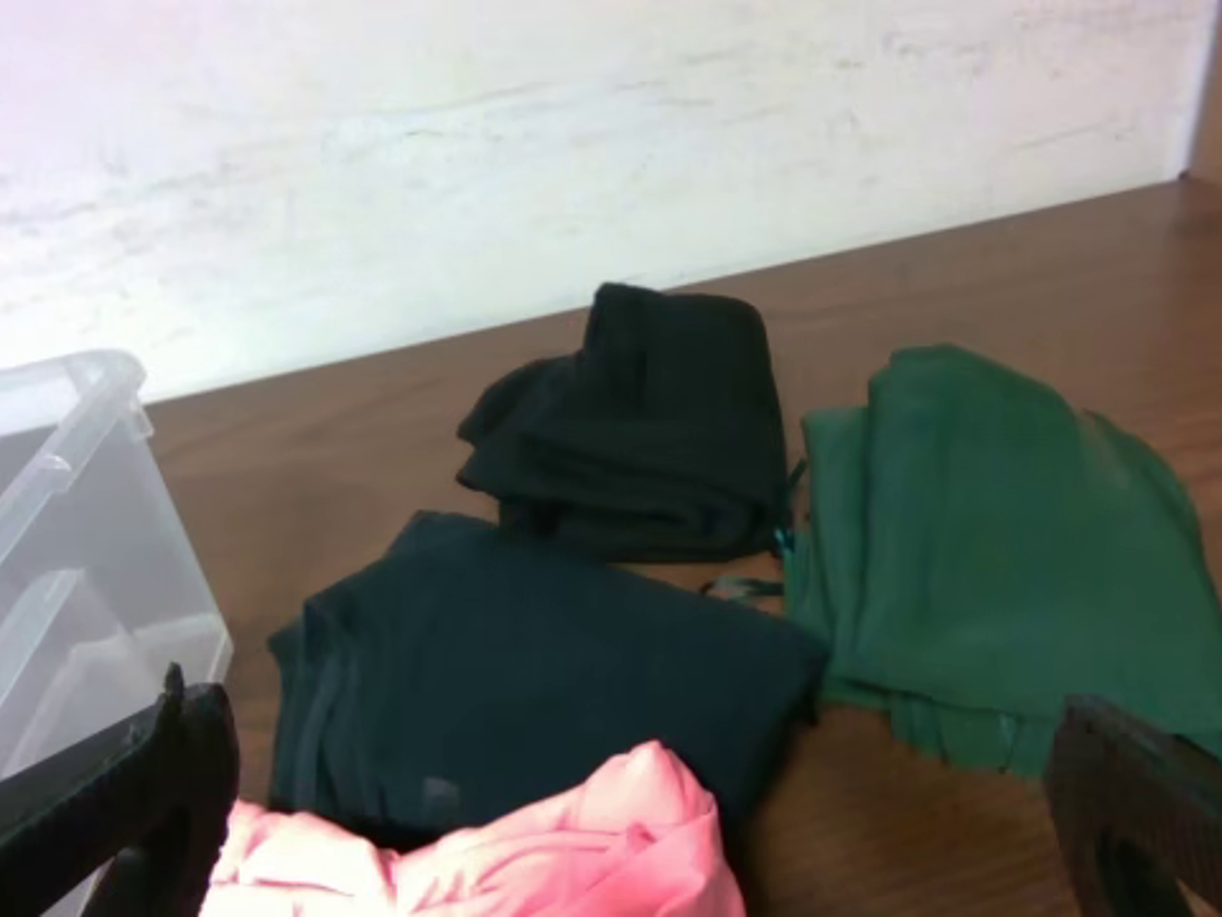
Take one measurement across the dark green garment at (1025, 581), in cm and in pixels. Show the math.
True size ≈ 13.7 cm
Edges: (1022, 773), (1030, 381)
Apparent size = sqrt((1030 - 1022)^2 + (773 - 381)^2) = 392 px
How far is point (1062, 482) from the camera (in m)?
0.280
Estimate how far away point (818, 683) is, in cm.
27.8
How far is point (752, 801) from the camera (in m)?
0.253
